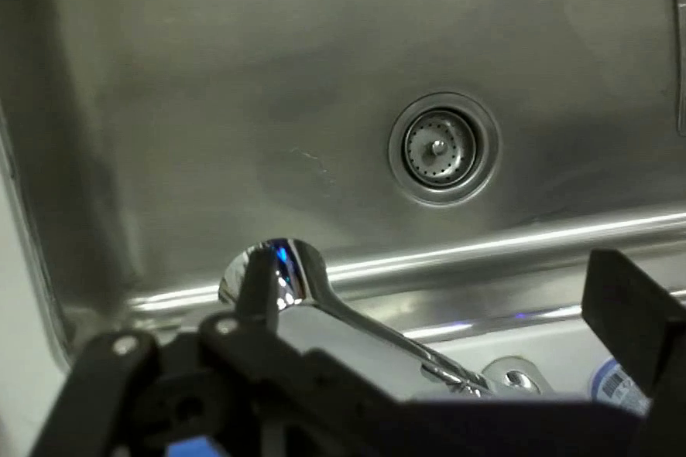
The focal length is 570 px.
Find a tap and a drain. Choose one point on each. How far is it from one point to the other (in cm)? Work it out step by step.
Tap: at (257, 267), depth ≈ 14.1 cm
Drain: at (443, 138), depth ≈ 58.7 cm
Difference across the image ≈ 16.6 cm
Depth difference = 58.7 − 14.1 = 44.6 cm
Distance = √(difference across the image² + depth difference²) = √(16.6² + 44.6²) = 47.6 cm
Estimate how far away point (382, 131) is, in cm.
57.7
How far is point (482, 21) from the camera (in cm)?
55.6
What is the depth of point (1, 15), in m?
0.447
